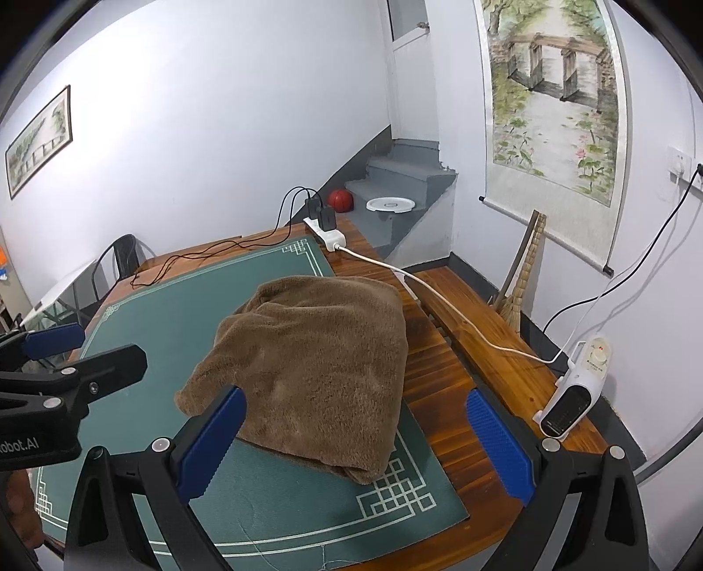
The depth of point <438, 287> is 104.3 centimeters.
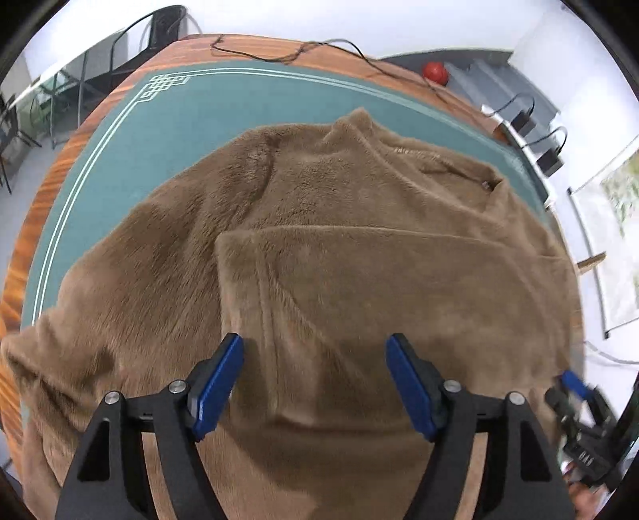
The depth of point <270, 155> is 17.4 centimeters.
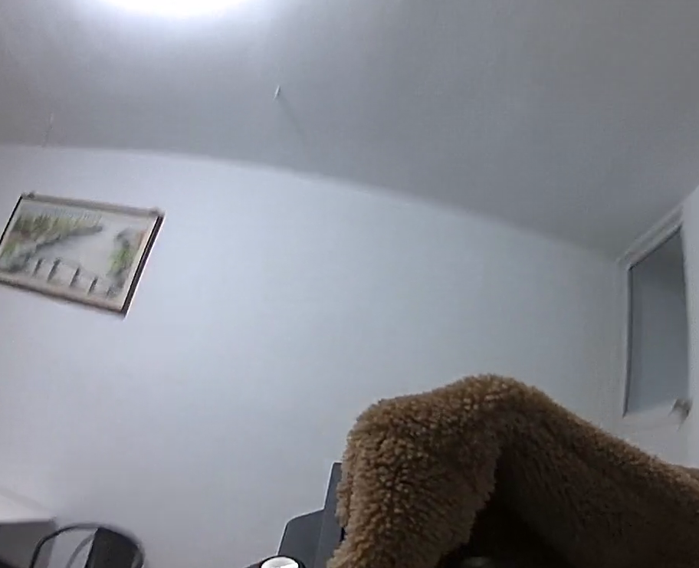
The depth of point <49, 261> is 218.1 centimeters.
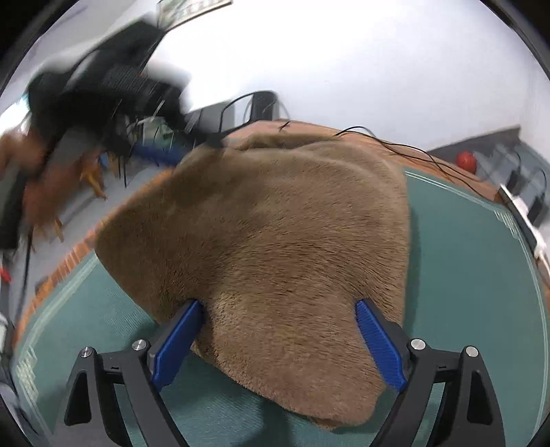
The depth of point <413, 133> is 149.6 centimeters.
